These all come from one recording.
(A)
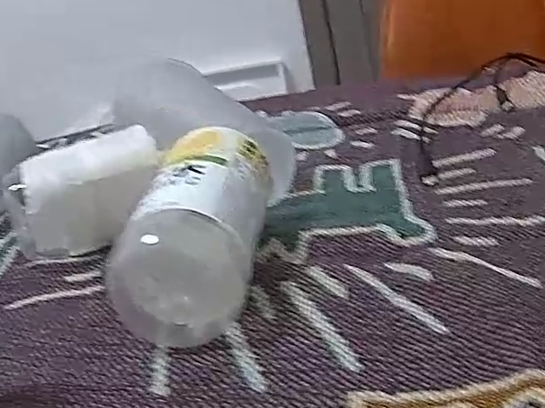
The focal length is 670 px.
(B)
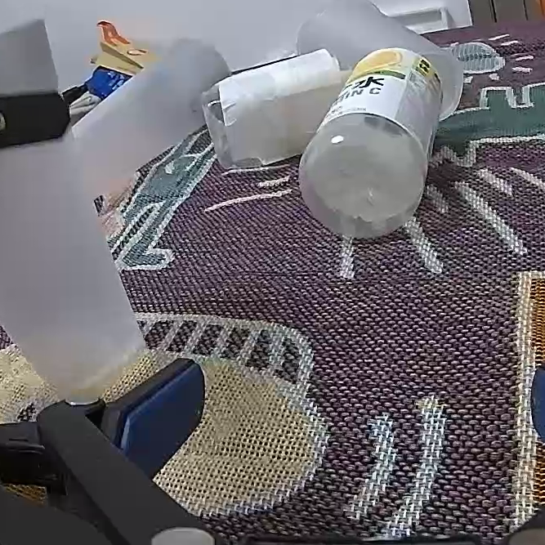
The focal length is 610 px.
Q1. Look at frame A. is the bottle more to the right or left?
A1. left

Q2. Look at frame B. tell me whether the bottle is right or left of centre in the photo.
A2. right

